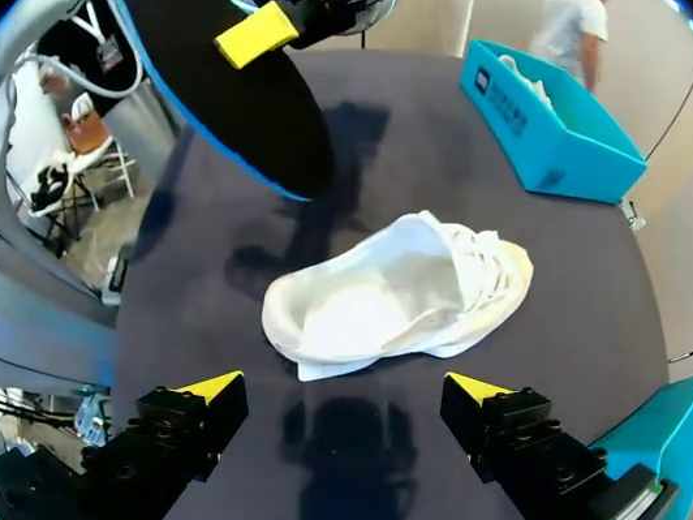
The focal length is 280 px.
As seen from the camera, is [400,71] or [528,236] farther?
[400,71]

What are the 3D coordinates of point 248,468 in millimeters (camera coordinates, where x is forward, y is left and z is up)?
(213, 105, -218)

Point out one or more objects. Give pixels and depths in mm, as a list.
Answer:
- insole (224, 74): 93 mm

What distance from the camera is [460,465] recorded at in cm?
21.0

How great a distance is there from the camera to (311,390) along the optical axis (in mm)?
256

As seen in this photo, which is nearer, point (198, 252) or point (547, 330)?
point (547, 330)

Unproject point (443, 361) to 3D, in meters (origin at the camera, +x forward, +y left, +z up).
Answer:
(0.266, -0.104, -0.107)

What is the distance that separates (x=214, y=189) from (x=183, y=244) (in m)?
0.10

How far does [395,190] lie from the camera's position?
37.1cm

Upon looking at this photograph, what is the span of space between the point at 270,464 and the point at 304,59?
87.0cm

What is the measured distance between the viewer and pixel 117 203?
1418 mm

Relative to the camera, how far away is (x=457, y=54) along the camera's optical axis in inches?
50.97

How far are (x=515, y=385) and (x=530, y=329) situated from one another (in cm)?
7.4

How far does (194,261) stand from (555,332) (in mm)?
487

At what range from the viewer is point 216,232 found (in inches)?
13.62

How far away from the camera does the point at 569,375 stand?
0.798 feet

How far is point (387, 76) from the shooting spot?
0.55 meters

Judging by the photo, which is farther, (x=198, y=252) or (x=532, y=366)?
(x=198, y=252)
